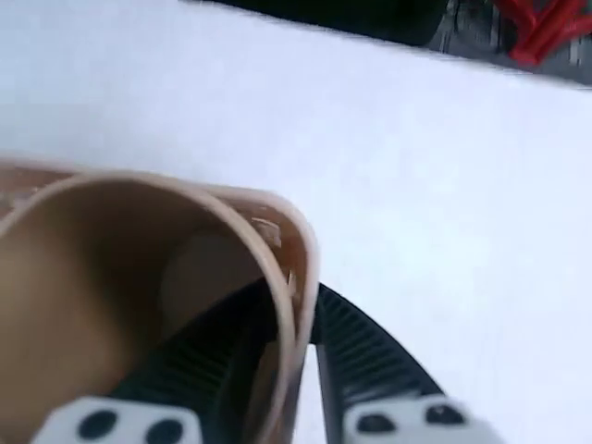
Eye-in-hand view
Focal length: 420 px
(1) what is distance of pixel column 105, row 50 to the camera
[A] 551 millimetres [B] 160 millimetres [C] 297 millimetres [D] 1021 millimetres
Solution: C
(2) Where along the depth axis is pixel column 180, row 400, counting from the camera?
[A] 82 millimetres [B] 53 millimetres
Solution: A
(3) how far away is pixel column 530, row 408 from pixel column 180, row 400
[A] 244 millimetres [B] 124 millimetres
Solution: A
